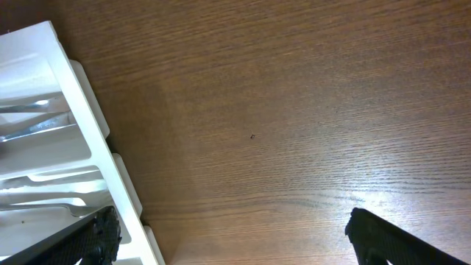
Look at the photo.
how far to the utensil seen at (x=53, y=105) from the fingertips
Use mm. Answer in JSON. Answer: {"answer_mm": 261}
